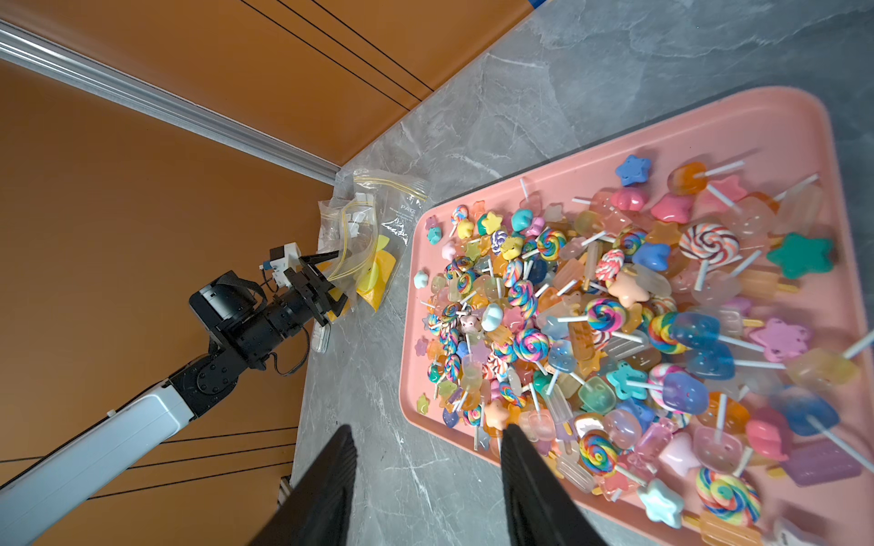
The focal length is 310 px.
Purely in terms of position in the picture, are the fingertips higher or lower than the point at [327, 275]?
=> Lower.
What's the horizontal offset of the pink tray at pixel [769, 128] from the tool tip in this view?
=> 21.6 cm to the right.
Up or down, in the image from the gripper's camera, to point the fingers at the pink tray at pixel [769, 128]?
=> Up.
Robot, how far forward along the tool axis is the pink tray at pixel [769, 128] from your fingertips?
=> ~15.0 cm.
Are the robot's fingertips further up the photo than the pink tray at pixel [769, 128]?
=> No.
